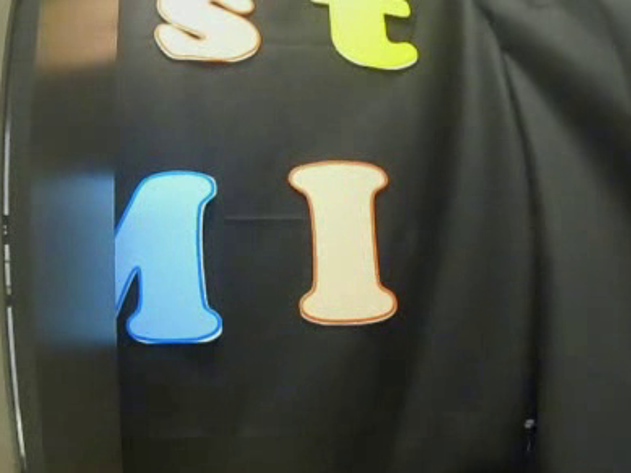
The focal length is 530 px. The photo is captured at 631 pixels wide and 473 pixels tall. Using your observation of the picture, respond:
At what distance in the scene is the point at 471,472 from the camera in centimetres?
84.8

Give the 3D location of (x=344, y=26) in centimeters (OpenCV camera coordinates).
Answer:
(8.9, -50.0, 101.0)

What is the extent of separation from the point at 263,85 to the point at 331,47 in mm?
184

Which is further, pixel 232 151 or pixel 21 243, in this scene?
pixel 232 151

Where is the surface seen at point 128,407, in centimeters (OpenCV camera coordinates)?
(-28.9, 29.9, 73.4)

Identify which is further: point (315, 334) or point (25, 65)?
point (315, 334)

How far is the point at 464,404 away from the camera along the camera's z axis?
2.856ft

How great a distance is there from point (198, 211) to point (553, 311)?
0.631m

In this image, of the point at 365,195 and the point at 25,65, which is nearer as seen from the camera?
the point at 25,65

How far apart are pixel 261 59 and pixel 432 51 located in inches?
14.33

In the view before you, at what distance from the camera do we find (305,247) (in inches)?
34.22

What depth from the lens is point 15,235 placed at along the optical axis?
0.957ft

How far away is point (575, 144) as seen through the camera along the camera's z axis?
890 mm

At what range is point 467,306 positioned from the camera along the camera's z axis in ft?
2.974

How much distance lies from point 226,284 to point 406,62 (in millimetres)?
637

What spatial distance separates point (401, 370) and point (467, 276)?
0.226m

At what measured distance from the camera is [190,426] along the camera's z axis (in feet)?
2.491

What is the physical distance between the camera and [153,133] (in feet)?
2.750

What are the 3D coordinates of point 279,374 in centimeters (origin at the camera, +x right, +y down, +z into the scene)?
(-5.5, 25.4, 81.7)

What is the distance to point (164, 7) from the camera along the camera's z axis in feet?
2.984

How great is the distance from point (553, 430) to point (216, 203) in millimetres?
710
